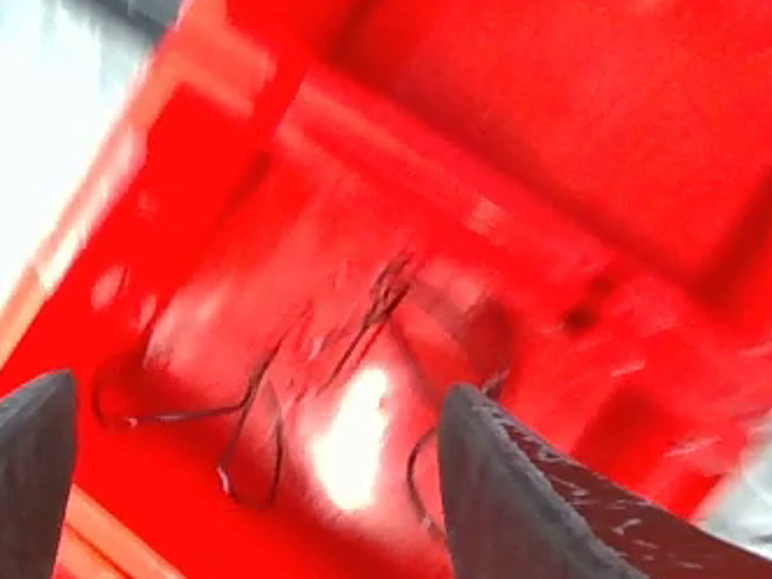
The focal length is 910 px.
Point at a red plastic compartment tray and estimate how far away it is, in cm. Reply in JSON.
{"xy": [561, 87], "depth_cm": 28.3}
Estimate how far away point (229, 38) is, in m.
0.230
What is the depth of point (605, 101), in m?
0.279
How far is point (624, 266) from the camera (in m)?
0.203
